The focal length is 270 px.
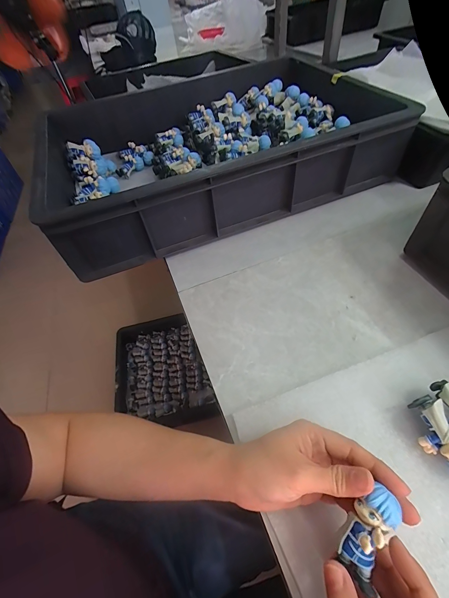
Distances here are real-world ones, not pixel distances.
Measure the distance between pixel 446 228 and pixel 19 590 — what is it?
0.496 m

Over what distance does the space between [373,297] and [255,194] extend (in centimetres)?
22.8

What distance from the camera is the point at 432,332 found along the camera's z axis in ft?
1.046

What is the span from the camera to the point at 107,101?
1.884 ft

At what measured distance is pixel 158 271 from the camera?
1.507m

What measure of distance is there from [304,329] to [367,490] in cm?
18.2

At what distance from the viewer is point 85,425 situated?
281 millimetres

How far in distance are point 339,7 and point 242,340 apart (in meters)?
0.883

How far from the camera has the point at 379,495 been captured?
184mm

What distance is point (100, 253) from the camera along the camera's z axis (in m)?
0.389

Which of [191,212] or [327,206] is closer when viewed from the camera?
[191,212]

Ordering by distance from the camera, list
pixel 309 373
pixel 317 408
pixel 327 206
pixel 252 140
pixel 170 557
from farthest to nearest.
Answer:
pixel 252 140 → pixel 327 206 → pixel 170 557 → pixel 309 373 → pixel 317 408

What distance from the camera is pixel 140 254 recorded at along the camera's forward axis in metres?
0.422

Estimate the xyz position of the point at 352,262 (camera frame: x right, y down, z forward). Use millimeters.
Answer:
(190, -55, 407)

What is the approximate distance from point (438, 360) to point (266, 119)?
0.529 metres

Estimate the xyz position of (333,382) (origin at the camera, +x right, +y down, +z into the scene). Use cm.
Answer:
(11.6, 8.9, 29.1)

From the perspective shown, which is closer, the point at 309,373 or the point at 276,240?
the point at 309,373

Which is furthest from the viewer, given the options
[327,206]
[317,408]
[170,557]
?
[327,206]

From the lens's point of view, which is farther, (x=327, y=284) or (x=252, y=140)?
(x=252, y=140)

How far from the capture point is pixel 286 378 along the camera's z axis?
0.306 metres

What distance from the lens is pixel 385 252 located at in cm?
41.2

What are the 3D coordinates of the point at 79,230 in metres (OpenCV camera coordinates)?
(-0.179, -0.084, 0.338)

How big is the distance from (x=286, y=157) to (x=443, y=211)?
20.8 cm
